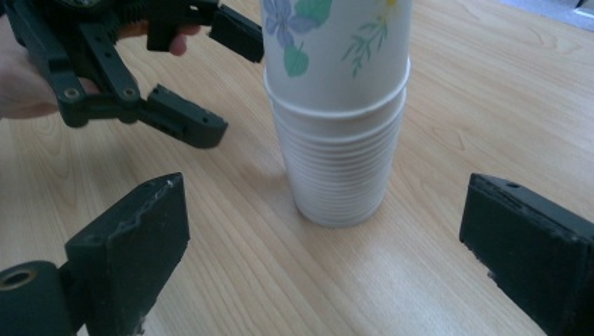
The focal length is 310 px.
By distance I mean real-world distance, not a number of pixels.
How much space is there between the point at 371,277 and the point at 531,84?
238 millimetres

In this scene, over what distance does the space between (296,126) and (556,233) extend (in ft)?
0.351

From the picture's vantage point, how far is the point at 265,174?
259mm

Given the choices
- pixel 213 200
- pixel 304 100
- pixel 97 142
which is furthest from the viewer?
pixel 97 142

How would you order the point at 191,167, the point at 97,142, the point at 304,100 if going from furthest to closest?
the point at 97,142 → the point at 191,167 → the point at 304,100

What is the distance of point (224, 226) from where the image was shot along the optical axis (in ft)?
0.773

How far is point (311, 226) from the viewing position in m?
0.227

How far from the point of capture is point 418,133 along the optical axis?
0.263m

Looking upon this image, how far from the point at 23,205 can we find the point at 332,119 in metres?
0.303

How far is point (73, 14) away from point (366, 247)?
216 mm

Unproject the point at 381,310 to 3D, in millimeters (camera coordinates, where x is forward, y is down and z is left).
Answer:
(189, 89, -53)

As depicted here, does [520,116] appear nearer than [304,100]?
No

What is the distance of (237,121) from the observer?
300 mm

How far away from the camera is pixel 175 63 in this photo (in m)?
0.371

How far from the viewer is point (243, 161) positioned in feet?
0.884

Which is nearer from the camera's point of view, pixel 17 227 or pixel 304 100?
pixel 304 100

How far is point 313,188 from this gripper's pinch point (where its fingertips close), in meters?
0.075

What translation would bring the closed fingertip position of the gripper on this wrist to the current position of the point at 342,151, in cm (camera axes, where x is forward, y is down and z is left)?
(3.8, -1.4, -1.4)

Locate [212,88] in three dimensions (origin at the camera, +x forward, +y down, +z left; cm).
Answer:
(33.3, -8.6, 9.2)

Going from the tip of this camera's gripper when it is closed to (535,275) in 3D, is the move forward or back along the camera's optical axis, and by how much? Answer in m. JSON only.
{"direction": "back", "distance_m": 0.044}

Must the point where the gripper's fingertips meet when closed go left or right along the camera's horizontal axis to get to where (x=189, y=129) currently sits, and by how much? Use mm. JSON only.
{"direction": "left", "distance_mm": 63}

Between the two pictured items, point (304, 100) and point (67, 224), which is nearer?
point (304, 100)

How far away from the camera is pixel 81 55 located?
6.08 inches

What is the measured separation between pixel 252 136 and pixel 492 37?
27.7cm

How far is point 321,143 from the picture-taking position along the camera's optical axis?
147 millimetres

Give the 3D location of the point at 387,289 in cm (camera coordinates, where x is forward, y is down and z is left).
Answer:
(19.5, 7.8, -5.8)

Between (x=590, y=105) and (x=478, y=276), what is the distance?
0.631ft
